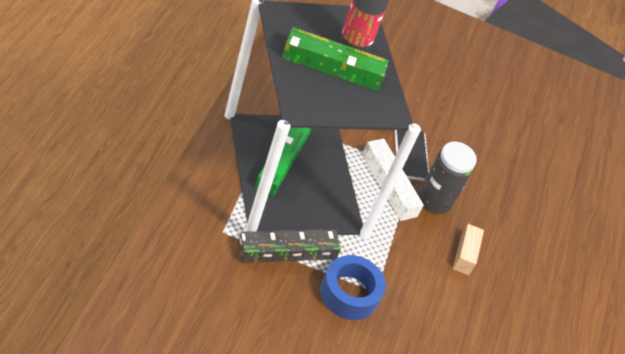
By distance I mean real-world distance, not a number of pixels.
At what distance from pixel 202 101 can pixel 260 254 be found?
54.09 inches

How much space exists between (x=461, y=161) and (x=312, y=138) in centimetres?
33.5

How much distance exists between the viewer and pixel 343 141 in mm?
2065

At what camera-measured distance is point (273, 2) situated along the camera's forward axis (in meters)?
1.798

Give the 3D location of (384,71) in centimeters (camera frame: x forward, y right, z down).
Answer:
(168.8, 12.7, -18.6)

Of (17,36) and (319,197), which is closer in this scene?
(319,197)

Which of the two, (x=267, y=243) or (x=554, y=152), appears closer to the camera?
(x=267, y=243)

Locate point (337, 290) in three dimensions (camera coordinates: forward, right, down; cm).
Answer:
(175.5, 4.7, 21.0)

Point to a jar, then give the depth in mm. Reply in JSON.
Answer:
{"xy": [447, 177], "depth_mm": 1906}

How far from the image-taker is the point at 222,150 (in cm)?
197.0

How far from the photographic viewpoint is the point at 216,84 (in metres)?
3.145

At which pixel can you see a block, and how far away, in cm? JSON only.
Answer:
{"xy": [468, 249], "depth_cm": 190.2}

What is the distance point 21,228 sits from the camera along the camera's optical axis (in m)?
2.621

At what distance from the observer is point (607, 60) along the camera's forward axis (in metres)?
2.957

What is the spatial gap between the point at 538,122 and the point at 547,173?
158 millimetres

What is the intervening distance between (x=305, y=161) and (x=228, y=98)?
208 millimetres

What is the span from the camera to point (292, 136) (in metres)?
1.977

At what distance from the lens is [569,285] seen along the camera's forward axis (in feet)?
6.422

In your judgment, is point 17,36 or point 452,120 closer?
point 452,120
